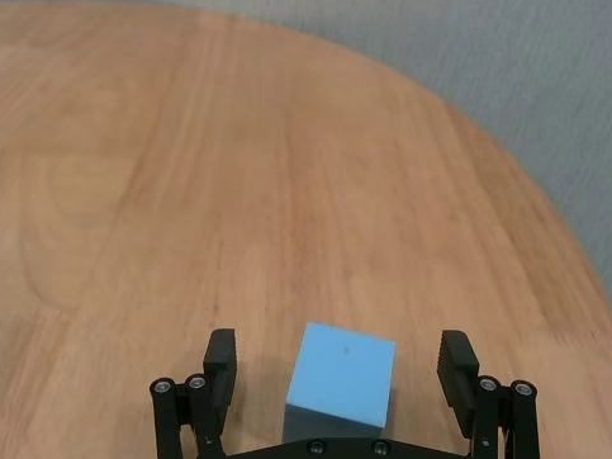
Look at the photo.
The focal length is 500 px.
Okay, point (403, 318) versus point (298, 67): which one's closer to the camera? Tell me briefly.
Point (403, 318), I think.
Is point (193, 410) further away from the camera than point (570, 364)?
No
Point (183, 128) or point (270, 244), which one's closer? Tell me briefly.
Point (270, 244), I think.
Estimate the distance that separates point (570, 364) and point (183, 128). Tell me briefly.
Somewhere around 0.240 metres.
